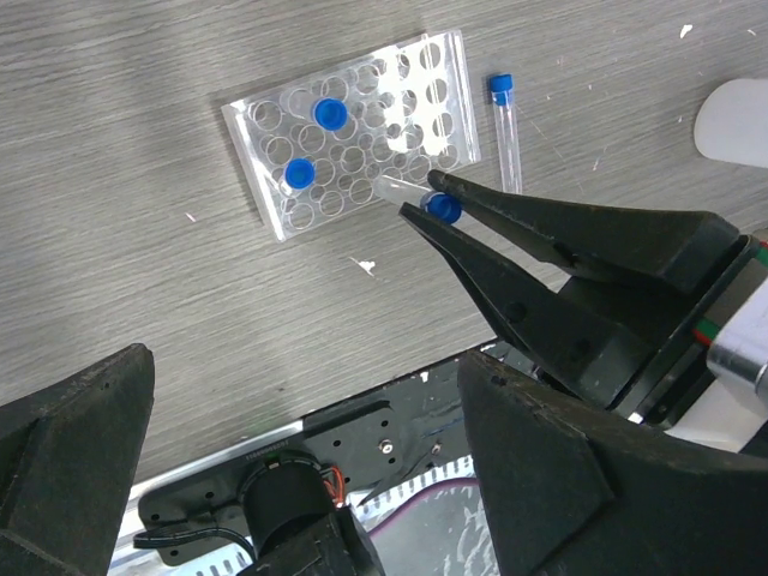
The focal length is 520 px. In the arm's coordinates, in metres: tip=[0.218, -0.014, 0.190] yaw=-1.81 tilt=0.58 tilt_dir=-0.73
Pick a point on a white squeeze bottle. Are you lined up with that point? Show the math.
White squeeze bottle: at (760, 114)
Going straight down, the gripper lands at: (218, 217)
Gap right in the picture ≈ 0.369 m
Gap up in the picture ≈ 0.057 m
Picture right, in the arm's axes = (cos(yaw), sin(yaw)) = (cos(-1.81), sin(-1.81)) = (-0.237, -0.972)
Picture up, in the arm's axes = (-sin(yaw), cos(yaw)) = (0.972, -0.237)
Move = gap right × picture right + gap up × picture up = 0.369 × (-0.237, -0.972) + 0.057 × (0.972, -0.237) = (-0.032, -0.372) m
New position = tip + move = (0.218, -0.014) + (-0.032, -0.372) = (0.186, -0.386) m
Distance to move = √((-0.032)² + (-0.372)²) = 0.373 m
Lined up (within 0.02 m)? 0.373 ≥ 0.02, so no
